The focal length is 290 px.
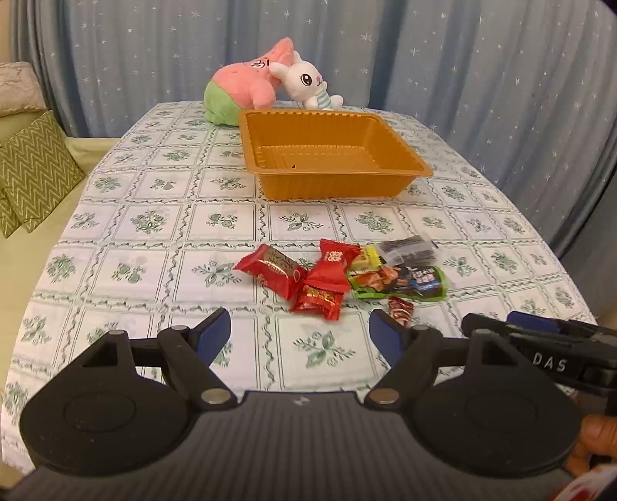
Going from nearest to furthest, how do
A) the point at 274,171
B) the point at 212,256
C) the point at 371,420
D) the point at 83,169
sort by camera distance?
the point at 371,420
the point at 212,256
the point at 274,171
the point at 83,169

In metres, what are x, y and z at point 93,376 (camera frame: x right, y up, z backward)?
(-0.056, -0.036, -0.056)

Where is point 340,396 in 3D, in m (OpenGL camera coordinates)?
(0.009, -0.036, -0.060)

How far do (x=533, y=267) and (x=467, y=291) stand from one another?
0.596ft

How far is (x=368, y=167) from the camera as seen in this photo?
0.495 m

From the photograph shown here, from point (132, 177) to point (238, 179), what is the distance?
182 millimetres

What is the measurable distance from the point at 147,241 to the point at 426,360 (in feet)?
1.080

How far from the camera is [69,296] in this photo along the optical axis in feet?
0.781

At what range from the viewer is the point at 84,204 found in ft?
1.113

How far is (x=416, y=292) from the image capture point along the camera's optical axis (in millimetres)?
292

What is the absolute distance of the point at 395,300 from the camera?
10.94 inches

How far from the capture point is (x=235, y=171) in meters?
0.442

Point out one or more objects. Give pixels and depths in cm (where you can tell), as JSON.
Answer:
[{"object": "clear dark packet", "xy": [409, 251]}, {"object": "green-edged packet", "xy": [401, 283], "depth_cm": 28.7}, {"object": "starred curtain", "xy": [482, 69], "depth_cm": 69.2}]

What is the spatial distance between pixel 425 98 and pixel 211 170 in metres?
0.764

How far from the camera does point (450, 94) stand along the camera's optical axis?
0.807 meters

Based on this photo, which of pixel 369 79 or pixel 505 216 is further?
pixel 369 79

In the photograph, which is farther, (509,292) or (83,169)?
(83,169)

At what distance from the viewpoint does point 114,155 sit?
448 mm
